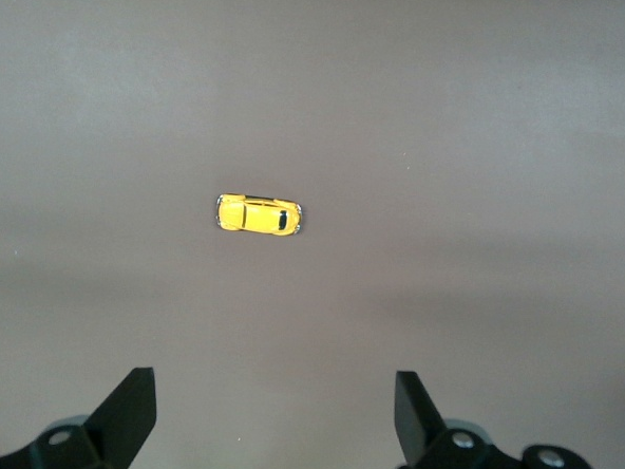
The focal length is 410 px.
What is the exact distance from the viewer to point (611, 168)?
536 mm

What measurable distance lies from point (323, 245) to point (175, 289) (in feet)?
0.718

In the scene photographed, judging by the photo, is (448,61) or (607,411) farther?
(607,411)

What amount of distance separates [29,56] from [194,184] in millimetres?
261

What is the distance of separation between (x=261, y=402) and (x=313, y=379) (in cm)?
8.7

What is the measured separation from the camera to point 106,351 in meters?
0.596

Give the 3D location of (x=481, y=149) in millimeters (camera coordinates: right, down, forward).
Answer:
(221, -111, 533)

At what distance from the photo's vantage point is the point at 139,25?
501mm

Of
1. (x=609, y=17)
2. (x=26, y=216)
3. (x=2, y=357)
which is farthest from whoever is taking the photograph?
(x=2, y=357)

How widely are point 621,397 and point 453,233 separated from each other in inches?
14.19

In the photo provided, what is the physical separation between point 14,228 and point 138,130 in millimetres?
228

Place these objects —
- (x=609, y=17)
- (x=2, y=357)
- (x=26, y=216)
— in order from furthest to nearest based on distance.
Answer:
1. (x=2, y=357)
2. (x=26, y=216)
3. (x=609, y=17)

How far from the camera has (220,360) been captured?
1.965ft

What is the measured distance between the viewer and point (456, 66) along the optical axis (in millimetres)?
511

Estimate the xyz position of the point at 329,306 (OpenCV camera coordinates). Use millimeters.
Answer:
(25, 102, 580)

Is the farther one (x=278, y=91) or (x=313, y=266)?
(x=313, y=266)

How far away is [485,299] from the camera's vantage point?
1.889 feet

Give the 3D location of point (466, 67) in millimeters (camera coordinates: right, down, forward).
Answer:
(193, -210, 511)

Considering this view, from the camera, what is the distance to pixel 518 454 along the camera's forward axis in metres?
0.627

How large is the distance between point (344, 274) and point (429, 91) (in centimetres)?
26.4

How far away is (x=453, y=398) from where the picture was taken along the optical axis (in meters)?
0.608

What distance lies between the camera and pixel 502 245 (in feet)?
1.836

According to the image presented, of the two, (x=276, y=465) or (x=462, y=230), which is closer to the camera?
(x=462, y=230)
